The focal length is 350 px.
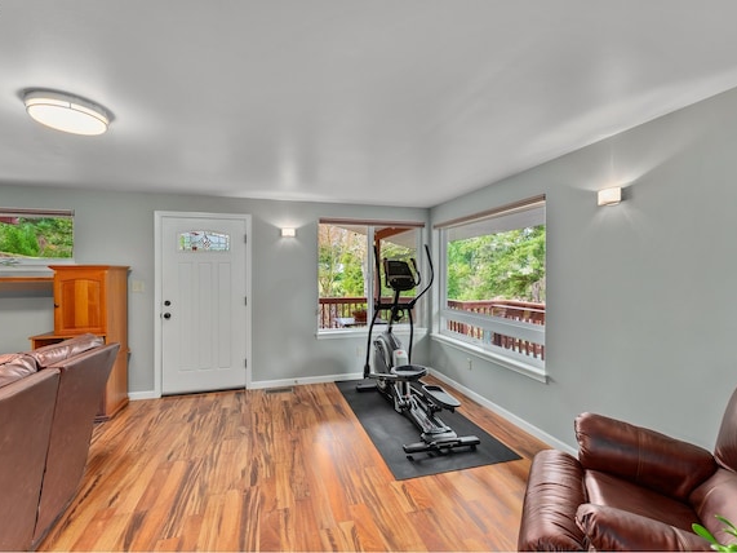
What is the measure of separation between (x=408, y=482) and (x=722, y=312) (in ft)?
6.46

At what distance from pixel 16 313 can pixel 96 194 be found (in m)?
1.40

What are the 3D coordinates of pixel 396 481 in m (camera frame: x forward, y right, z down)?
(2.33, 0.18, 1.35)

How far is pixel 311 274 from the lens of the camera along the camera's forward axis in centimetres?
433

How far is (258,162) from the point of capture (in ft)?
9.11

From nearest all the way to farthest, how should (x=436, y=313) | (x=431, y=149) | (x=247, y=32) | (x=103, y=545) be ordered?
(x=247, y=32) → (x=103, y=545) → (x=431, y=149) → (x=436, y=313)

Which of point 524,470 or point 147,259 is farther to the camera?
point 147,259

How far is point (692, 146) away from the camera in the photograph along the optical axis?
1.96 meters

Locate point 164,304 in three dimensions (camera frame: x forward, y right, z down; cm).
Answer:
(381, -226, 31)

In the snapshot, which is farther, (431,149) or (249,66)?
(431,149)

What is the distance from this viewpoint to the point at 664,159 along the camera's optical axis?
2.08 m

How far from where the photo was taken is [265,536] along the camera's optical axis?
1.82 m

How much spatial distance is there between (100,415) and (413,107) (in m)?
3.71

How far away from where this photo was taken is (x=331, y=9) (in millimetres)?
1187

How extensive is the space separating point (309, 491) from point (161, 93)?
2398 mm

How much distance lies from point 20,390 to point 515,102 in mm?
2599

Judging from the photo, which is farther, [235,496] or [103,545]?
[235,496]

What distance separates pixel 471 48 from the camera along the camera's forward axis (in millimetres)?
1423

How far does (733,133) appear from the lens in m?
1.80

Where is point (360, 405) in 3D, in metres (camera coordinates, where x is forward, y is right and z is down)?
(3.65, -0.09, 1.33)

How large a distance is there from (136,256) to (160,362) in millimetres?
1190

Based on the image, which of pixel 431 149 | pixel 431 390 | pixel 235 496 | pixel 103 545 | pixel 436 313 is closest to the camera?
pixel 103 545

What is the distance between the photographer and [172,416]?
331 centimetres
